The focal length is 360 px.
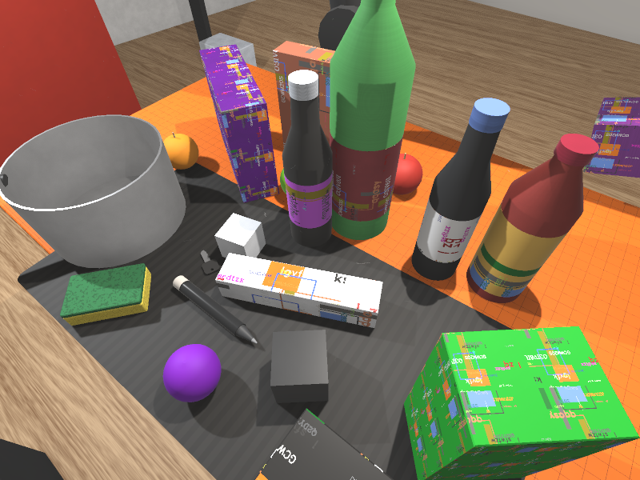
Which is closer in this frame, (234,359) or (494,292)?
(234,359)

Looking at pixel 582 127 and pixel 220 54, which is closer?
pixel 220 54

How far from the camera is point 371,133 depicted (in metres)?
0.387

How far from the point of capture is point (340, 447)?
0.189 m

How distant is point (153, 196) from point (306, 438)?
0.387m

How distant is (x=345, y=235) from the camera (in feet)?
1.722

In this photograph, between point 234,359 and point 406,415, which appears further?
point 234,359

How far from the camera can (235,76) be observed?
0.512 m

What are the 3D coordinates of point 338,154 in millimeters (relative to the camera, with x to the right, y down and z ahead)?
(22, -101, 427)

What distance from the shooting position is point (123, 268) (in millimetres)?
465

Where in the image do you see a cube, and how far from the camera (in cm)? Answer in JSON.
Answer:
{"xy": [241, 237], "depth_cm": 47.0}

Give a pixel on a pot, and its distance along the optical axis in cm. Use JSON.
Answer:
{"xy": [90, 175], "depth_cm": 58.6}

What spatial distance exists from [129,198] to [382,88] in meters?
0.321

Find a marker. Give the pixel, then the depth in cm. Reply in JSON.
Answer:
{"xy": [213, 308], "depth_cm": 43.5}

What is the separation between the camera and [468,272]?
47.3 cm

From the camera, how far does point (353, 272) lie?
486mm

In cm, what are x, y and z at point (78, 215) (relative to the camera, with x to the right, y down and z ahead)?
(-28.1, -2.8, 42.1)

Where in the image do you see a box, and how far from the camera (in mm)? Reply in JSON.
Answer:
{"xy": [242, 122], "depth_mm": 473}

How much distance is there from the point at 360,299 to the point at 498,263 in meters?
0.160

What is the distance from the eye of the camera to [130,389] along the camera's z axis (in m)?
0.393

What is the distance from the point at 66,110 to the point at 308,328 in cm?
144.8
